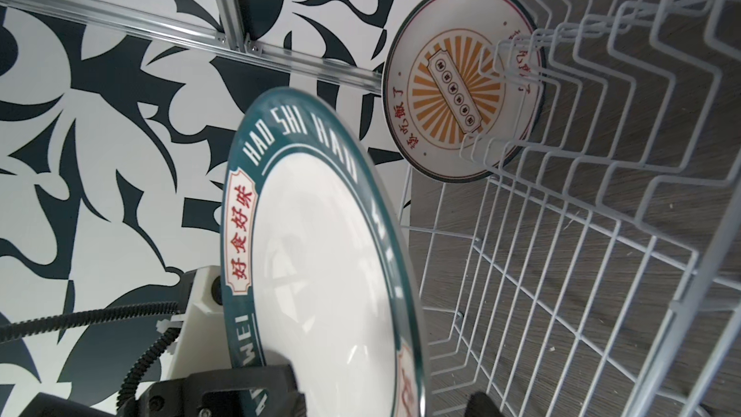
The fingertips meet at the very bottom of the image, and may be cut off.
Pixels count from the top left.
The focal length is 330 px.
[request] In this picture, the white teal-lined plate at pixel x=323, y=309 is left of the gripper or right?
[reply] Left.
[request] Would moving the gripper 1 inch in its pointing direction leave it still before the white teal-lined plate at pixel x=323, y=309? Write 1 for yes and 0 for no.
[reply] 1
